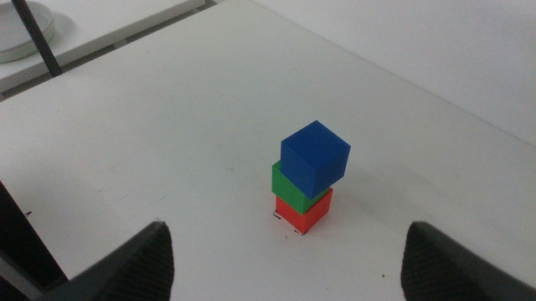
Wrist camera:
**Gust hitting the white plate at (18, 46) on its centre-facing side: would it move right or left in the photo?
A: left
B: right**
A: left

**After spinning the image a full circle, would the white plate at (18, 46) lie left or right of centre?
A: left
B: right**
A: left

